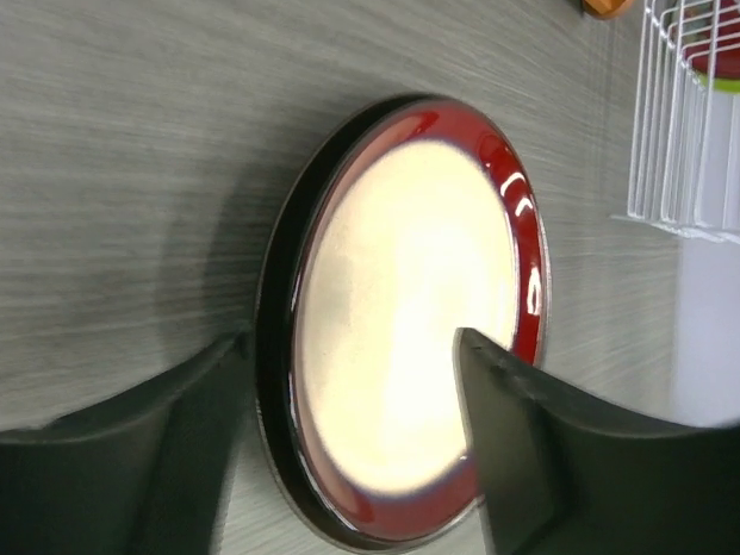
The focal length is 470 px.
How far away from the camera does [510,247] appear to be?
0.904 feet

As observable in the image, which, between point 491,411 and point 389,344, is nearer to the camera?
point 491,411

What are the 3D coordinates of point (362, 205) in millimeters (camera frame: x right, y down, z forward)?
(-3, -29, 188)

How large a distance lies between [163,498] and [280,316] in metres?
0.077

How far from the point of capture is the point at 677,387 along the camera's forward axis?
68.1 centimetres

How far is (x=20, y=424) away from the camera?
14.1cm

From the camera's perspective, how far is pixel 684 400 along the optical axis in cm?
71.3

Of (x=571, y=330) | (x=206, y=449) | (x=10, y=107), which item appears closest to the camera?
(x=206, y=449)

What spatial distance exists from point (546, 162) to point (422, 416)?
9.27 inches

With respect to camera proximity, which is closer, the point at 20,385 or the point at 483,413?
the point at 483,413

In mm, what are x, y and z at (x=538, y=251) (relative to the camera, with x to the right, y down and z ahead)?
(102, -16, 285)

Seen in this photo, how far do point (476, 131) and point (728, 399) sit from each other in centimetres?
72.0

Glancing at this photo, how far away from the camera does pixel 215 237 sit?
18.1cm

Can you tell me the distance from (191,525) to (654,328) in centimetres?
63.2

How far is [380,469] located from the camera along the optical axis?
0.688 feet

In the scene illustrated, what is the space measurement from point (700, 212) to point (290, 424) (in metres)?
0.746

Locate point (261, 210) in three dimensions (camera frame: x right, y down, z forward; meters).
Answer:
(-0.045, -0.028, 0.194)

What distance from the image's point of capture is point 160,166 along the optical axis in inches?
6.51

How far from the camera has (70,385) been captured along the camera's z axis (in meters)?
0.149

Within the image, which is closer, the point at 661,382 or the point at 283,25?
the point at 283,25

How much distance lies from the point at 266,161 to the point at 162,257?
0.059 meters

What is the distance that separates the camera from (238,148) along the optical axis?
0.186 meters

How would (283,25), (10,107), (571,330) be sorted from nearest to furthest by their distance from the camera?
1. (10,107)
2. (283,25)
3. (571,330)
